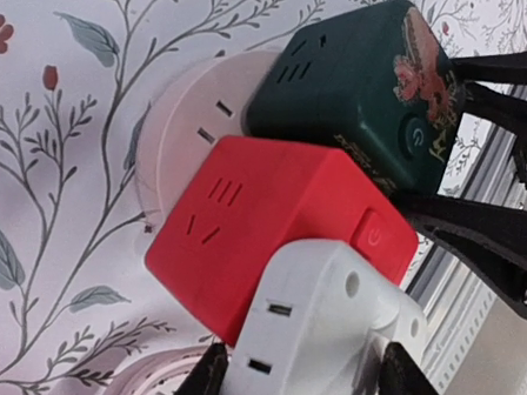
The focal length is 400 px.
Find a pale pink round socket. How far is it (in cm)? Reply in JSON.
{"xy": [184, 132], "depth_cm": 14.1}
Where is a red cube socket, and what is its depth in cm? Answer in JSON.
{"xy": [273, 234], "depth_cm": 9.7}
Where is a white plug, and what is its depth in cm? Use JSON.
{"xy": [319, 340], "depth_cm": 7.6}
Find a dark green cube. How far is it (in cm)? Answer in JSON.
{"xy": [354, 92], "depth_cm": 11.1}
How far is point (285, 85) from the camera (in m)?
0.135
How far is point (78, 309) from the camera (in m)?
0.141
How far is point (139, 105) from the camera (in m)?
0.156
